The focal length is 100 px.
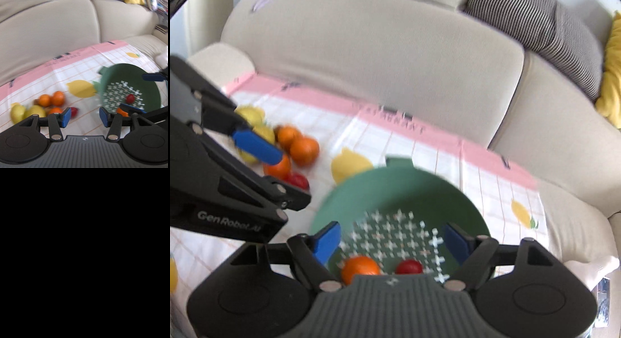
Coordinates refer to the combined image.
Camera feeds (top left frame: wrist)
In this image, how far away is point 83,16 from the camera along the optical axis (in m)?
0.43

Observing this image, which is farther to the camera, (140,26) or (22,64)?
(140,26)

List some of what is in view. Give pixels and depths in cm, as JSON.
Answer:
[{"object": "sofa", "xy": [39, 32], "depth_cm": 37.1}, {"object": "lemon-print cloth", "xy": [71, 64], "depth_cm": 40.9}]

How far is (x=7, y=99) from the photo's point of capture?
30.9 cm

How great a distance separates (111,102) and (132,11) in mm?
741

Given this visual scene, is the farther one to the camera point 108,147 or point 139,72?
point 139,72

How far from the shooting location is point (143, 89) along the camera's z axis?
0.30 m

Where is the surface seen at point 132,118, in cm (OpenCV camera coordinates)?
(5.0, 3.6, 8.7)

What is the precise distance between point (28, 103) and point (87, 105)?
0.21 metres

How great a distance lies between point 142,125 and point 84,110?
218mm

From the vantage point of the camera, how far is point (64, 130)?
25.1 cm

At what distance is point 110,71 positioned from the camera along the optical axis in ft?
0.94

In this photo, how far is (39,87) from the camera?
33.8 cm

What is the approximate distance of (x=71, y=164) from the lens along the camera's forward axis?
0.04m

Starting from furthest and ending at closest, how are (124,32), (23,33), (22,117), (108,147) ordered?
1. (124,32)
2. (23,33)
3. (22,117)
4. (108,147)

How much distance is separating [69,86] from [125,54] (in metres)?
0.33

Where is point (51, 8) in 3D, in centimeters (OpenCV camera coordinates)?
(-16.1, -36.9, 34.3)

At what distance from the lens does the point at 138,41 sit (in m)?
0.58
